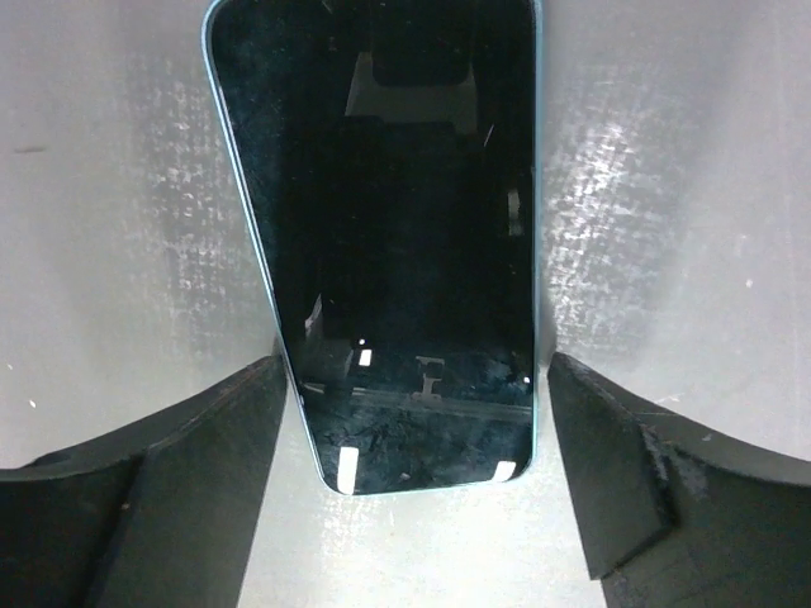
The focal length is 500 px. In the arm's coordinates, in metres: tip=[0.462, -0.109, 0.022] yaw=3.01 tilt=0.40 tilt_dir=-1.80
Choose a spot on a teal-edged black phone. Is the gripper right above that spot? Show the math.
Teal-edged black phone: at (406, 215)
Where the gripper would land: (415, 367)
Offset right in the picture ≈ -0.001 m
Offset up in the picture ≈ 0.048 m
Picture right, in the arm's axes = (cos(yaw), sin(yaw)) = (cos(3.01), sin(3.01)) = (-0.991, 0.131)
Picture up, in the arm's axes = (-sin(yaw), cos(yaw)) = (-0.131, -0.991)
Move = offset right × picture right + offset up × picture up = -0.001 × (-0.991, 0.131) + 0.048 × (-0.131, -0.991) = (-0.005, -0.048) m
Goal = tip + move = (0.462, -0.109) + (-0.005, -0.048) = (0.457, -0.157) m
Length of the move = √((-0.005)² + (-0.048)²) = 0.048 m
Lined up (within 0.02 m)? 0.048 ≥ 0.02, so no
